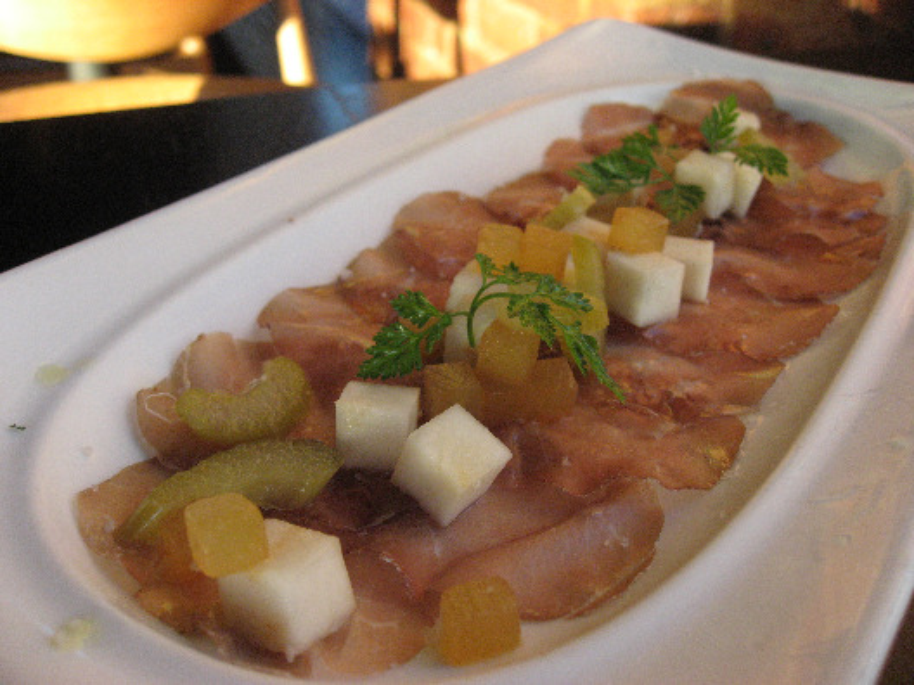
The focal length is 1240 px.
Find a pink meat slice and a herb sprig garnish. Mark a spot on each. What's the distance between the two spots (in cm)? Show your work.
Pink meat slice: pixel (573, 556), depth: about 16.2 cm
Herb sprig garnish: pixel (518, 303), depth: about 17.7 cm
Gap across the image: about 3.4 cm
Depth gap = 17.7 - 16.2 = 1.5 cm
Straight-line distance = sqrt(gap across the image^2 + depth gap^2) = sqrt(3.4^2 + 1.5^2) = 3.7 cm
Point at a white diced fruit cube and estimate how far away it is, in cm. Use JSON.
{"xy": [289, 590], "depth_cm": 14.5}
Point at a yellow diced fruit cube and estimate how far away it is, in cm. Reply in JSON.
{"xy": [476, 621], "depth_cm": 14.6}
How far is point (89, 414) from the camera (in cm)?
17.4
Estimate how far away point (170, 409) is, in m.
0.178
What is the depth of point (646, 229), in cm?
20.5
